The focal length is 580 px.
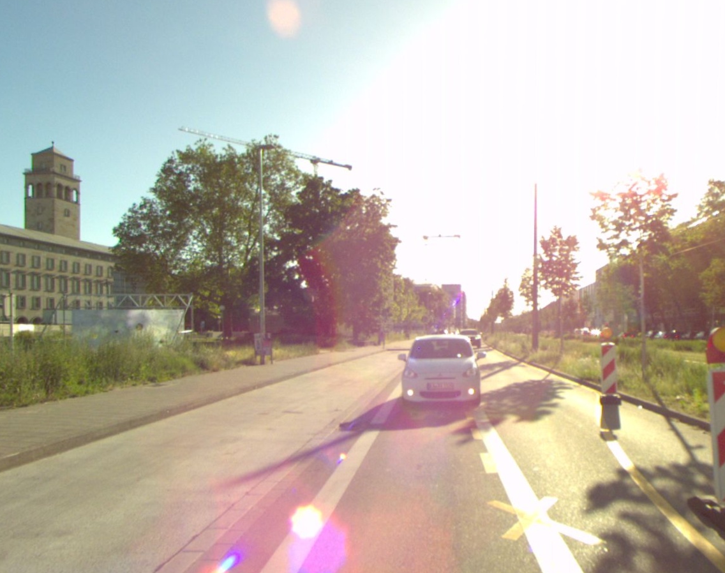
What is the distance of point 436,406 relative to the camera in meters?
12.8

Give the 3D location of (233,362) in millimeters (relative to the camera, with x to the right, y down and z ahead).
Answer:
(-4317, 2692, 20769)

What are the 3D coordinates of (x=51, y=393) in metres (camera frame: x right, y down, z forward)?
(-5.91, 2.11, 11.92)

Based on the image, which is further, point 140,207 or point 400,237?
point 140,207

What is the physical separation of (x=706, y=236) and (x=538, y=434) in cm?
5562

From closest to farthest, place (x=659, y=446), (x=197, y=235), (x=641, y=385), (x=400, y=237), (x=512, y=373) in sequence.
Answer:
(x=659, y=446)
(x=641, y=385)
(x=512, y=373)
(x=400, y=237)
(x=197, y=235)

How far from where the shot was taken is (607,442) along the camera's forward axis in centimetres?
788

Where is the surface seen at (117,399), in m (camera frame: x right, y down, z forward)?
(-5.01, 2.41, 12.72)

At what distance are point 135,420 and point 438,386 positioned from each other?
5765mm

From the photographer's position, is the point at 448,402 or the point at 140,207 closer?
the point at 448,402

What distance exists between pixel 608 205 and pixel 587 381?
4724mm

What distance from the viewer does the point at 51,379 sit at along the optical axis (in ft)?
40.2

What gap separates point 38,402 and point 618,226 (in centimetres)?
1344

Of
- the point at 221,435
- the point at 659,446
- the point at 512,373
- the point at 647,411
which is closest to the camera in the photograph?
the point at 659,446

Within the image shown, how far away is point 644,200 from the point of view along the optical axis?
46.5ft

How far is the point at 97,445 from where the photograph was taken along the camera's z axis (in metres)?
8.36

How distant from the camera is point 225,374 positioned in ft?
62.8

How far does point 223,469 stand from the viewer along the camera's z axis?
288 inches

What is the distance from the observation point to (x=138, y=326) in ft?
81.1

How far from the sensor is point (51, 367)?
40.2ft

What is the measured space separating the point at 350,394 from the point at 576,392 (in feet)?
19.2

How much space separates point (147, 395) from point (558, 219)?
60.9 ft

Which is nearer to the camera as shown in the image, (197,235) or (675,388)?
(675,388)
